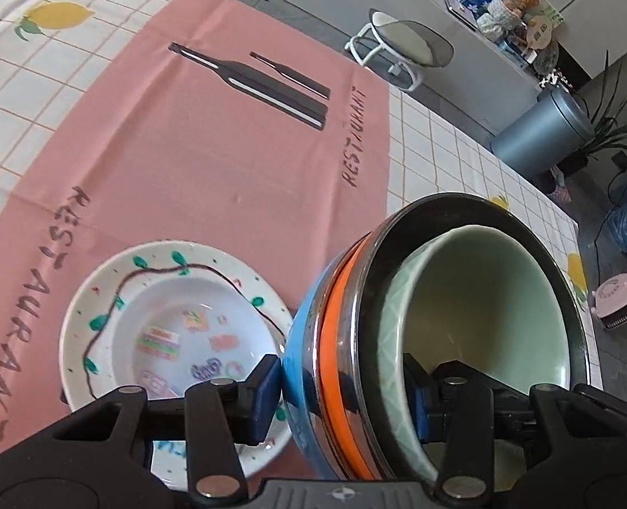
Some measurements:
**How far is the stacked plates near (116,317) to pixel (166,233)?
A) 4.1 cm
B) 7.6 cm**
B) 7.6 cm

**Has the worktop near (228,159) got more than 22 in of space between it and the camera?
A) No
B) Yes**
A) No

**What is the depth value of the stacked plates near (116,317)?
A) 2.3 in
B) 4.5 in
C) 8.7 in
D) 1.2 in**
C) 8.7 in

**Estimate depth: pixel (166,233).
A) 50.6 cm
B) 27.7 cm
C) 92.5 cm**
B) 27.7 cm

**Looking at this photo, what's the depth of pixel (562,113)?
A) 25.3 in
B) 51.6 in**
B) 51.6 in

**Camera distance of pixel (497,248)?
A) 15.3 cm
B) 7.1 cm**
A) 15.3 cm

